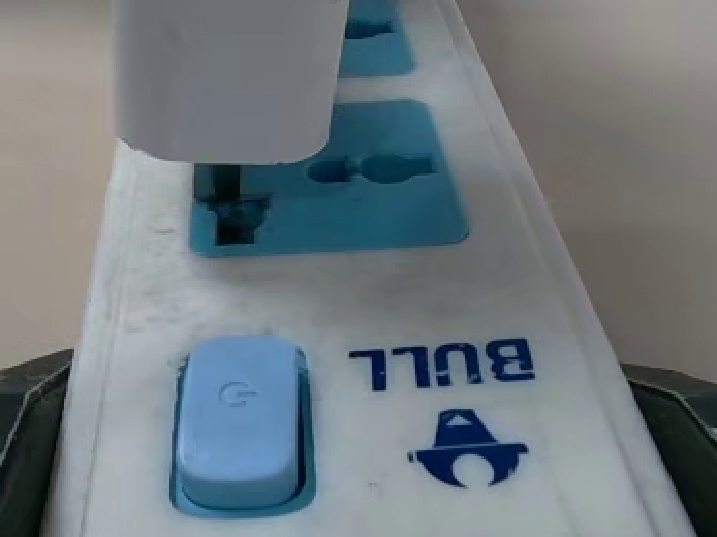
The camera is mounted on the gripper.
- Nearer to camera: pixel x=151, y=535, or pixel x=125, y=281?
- Pixel x=151, y=535.
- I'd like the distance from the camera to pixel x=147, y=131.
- 7.4 cm.
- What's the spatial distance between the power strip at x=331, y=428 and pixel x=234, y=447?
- 0.9 cm.
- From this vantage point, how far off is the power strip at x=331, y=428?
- 7.0 cm.
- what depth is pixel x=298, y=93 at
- 7.3 cm.
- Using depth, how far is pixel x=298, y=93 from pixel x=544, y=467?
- 3.9 cm.
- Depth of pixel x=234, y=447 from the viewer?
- 6.5 cm.
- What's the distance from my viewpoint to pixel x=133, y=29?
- 6.9 cm.
